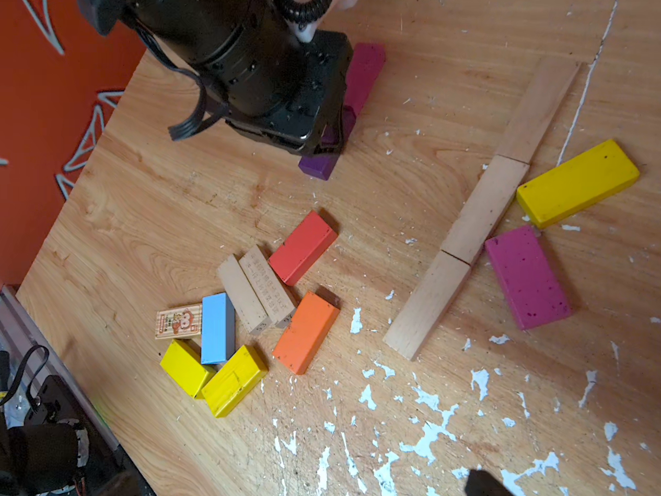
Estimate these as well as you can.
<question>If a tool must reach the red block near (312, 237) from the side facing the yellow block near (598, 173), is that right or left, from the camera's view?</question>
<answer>Right.</answer>
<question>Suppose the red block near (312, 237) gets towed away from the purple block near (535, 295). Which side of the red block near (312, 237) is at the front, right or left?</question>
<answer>Left.</answer>
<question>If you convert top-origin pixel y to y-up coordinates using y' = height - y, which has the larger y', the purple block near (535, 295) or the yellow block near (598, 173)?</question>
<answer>The yellow block.</answer>
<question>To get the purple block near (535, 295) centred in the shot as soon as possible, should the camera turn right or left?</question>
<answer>Right.</answer>
